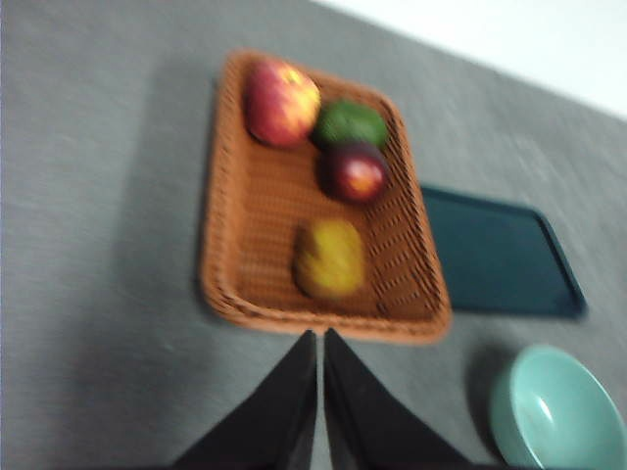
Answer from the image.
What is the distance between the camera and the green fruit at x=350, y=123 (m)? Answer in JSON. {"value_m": 0.444}
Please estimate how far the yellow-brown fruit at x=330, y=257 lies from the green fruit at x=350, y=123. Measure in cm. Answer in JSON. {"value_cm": 16.5}
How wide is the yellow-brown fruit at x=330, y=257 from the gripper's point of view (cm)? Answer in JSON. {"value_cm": 5.7}
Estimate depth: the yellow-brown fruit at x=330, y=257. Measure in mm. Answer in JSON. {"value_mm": 342}
